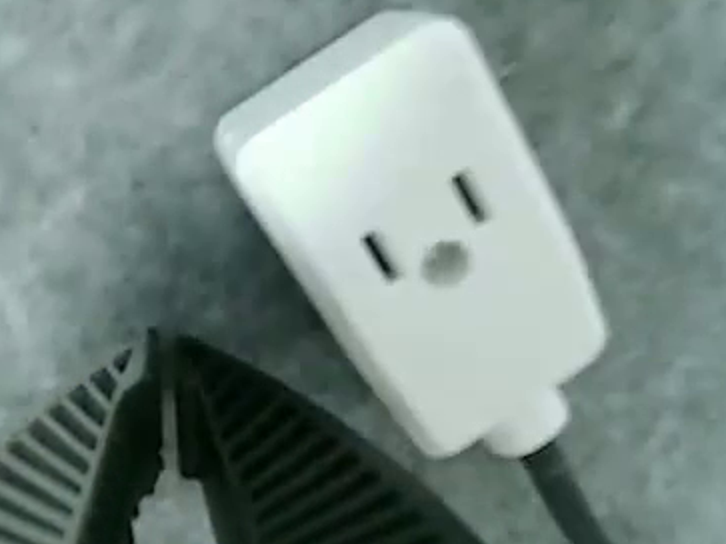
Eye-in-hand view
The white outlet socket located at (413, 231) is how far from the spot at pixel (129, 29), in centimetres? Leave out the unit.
4.3
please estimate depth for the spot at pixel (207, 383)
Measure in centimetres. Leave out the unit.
10.9
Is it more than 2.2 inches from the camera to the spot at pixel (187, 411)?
Yes
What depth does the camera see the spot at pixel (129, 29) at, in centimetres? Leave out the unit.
10.7
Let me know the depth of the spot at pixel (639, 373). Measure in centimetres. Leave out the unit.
14.5
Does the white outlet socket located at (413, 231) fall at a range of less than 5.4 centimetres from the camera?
No
